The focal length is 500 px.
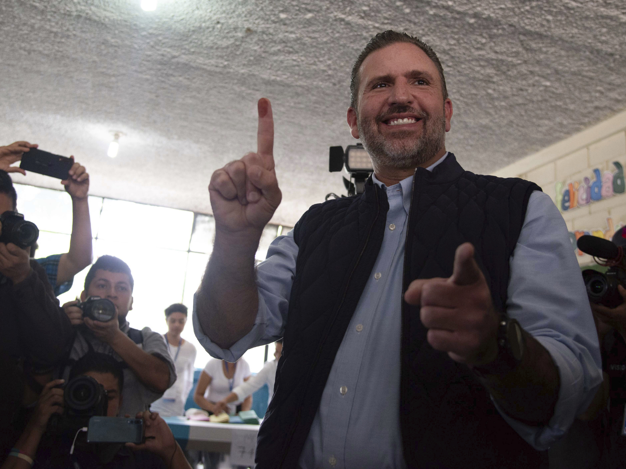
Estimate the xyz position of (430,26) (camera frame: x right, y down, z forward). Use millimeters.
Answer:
(660, -1168, 2817)

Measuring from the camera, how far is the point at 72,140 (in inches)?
199

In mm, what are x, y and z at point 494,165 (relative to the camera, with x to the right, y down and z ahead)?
(1745, -662, 4826)

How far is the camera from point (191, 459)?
8.94 ft

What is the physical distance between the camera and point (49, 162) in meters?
2.16

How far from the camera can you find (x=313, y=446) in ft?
2.50

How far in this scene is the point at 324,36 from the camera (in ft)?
9.87

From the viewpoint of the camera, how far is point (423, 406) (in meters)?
0.70

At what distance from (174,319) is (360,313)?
387cm

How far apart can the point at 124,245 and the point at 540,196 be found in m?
7.27

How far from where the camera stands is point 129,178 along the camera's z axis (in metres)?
6.26

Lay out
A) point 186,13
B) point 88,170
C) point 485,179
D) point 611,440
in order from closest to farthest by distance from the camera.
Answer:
point 485,179
point 611,440
point 186,13
point 88,170

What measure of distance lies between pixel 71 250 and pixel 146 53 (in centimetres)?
187

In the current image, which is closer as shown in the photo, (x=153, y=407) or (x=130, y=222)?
(x=153, y=407)

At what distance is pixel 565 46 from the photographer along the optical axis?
2902mm

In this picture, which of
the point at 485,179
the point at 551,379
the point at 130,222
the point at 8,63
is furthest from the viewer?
the point at 130,222

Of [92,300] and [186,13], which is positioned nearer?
[92,300]

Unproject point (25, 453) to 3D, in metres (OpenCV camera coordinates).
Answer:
(-0.82, 0.63, 1.43)

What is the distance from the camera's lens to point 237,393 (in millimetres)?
3779

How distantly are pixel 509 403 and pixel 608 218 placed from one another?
3.62 metres

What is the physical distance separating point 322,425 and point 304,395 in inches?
2.1

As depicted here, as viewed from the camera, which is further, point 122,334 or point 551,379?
point 122,334

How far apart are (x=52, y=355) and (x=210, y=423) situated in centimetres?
131
